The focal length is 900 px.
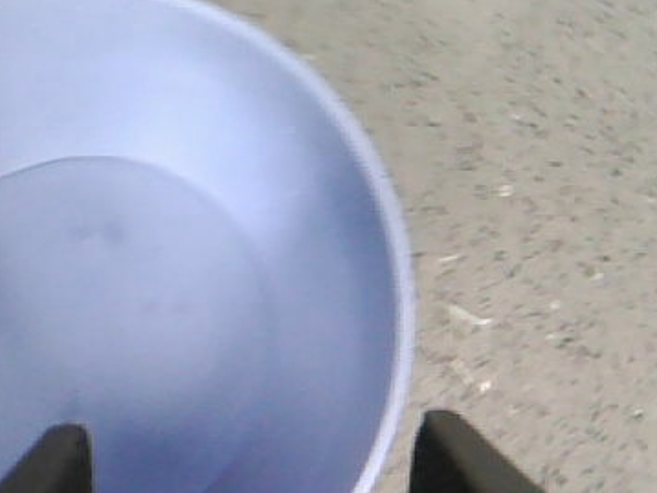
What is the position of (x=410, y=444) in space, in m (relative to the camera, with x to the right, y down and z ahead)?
(0.023, 0.058, 0.264)

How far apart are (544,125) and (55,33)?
160 mm

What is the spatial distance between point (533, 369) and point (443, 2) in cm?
12.4

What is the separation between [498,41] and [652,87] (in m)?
0.05

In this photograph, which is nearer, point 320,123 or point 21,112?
point 320,123

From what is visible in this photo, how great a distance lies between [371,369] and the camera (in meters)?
0.20

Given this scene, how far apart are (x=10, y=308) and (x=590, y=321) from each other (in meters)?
0.17

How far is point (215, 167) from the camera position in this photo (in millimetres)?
249

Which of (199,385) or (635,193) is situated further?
(635,193)

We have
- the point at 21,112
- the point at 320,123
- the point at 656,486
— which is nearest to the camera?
the point at 320,123

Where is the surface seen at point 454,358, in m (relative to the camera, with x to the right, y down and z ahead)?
(0.037, 0.033, 0.273)

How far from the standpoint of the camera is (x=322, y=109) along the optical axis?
0.681 feet

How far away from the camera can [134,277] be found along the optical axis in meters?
0.25

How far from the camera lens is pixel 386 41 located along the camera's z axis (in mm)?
298

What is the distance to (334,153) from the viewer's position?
0.21 metres

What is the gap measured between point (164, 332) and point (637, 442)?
0.471ft

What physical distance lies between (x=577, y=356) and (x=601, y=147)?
70mm

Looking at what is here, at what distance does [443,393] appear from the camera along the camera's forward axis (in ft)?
0.89

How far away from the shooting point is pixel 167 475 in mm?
235

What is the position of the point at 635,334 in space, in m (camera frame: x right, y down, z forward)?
(0.094, 0.027, 0.285)

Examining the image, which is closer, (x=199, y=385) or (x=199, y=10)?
(x=199, y=10)

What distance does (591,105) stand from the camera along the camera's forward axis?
304 millimetres

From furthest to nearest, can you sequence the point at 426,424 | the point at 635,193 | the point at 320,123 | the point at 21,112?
the point at 635,193 → the point at 21,112 → the point at 320,123 → the point at 426,424
